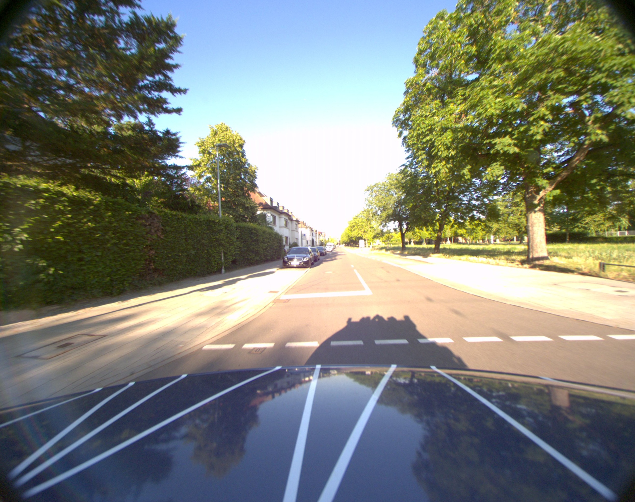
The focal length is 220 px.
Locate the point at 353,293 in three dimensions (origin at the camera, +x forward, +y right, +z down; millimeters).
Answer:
(7668, 1185, 1355)

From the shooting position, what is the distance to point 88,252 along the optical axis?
558 cm

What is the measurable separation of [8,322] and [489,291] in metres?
11.4

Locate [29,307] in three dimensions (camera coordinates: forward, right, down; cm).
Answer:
(473, -614, 114)

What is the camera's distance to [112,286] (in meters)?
6.40

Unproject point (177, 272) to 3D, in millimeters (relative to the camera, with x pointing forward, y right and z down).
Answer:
(8775, -5563, 743)

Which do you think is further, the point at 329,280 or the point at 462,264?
the point at 462,264

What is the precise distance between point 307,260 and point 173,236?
817 centimetres

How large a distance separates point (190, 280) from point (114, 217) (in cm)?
430

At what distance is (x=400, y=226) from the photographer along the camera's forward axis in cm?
2979

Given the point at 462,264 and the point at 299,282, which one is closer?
the point at 299,282

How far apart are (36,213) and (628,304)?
1262 cm

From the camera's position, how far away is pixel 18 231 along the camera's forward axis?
14.3 ft

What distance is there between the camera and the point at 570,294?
5.72 meters

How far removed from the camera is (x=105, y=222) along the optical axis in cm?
590

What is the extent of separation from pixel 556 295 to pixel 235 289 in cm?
974

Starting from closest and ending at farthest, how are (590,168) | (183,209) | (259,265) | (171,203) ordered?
(590,168)
(183,209)
(171,203)
(259,265)

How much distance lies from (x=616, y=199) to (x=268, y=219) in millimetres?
30140

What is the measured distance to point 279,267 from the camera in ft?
54.8

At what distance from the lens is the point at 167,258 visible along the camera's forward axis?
818 centimetres

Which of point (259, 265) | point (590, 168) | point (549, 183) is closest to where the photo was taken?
point (590, 168)

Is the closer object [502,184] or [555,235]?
[502,184]

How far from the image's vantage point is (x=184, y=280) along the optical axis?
9426 millimetres
